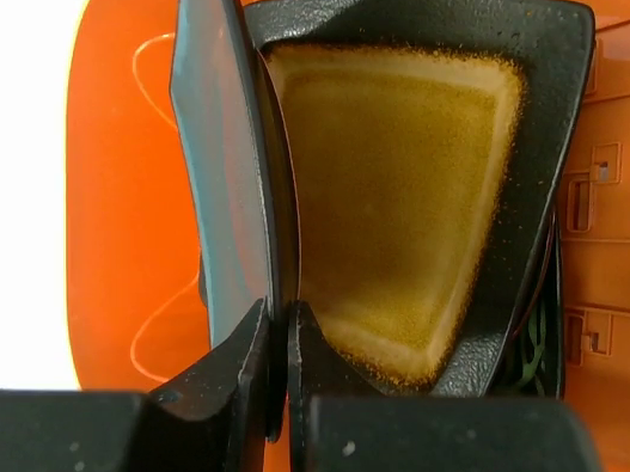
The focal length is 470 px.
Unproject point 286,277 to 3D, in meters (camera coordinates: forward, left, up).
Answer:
(0.128, 0.008, -0.011)

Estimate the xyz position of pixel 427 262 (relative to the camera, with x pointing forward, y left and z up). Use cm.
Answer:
(20.7, -4.9, -1.2)

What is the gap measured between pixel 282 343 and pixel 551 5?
6.13 inches

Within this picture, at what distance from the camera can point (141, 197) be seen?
0.357 m

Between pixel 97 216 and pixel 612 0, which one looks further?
pixel 97 216

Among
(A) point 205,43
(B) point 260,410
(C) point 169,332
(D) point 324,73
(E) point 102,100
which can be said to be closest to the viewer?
(B) point 260,410

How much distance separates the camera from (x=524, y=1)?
175 millimetres

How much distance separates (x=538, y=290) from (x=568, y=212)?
0.047 metres

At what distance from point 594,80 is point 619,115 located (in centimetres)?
2.0

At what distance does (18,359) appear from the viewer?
654 millimetres

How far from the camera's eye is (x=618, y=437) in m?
0.206

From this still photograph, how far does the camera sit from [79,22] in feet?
0.974

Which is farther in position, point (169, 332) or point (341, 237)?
point (169, 332)

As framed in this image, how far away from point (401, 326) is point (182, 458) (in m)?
0.190

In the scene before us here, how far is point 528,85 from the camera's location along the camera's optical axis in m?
0.179

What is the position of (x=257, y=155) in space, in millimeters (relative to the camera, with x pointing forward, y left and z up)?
(125, 15, 21)

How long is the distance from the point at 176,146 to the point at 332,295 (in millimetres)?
206

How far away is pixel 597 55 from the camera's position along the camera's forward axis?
21.5 centimetres

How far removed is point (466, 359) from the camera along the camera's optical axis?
0.641 feet

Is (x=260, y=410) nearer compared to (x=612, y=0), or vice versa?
(x=260, y=410)

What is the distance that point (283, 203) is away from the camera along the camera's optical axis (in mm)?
130

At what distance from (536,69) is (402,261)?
92 millimetres

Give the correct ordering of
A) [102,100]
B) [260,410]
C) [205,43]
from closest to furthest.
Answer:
1. [260,410]
2. [205,43]
3. [102,100]
